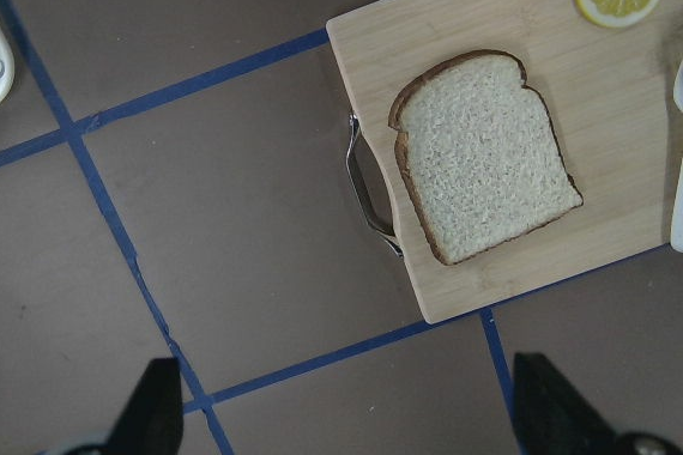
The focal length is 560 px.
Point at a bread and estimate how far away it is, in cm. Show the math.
Location: (487, 180)
Endpoints: (442, 62), (512, 238)
Size in pixels = sqrt((512 - 442)^2 + (238 - 62)^2) = 189 px
True size ≈ 13.3 cm
Distance from the camera = focal length * true size / size in pixels = 560 * 13.3 / 189 = 39.4 cm
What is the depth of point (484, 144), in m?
0.370
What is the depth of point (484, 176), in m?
0.377
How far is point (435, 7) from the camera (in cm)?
35.5
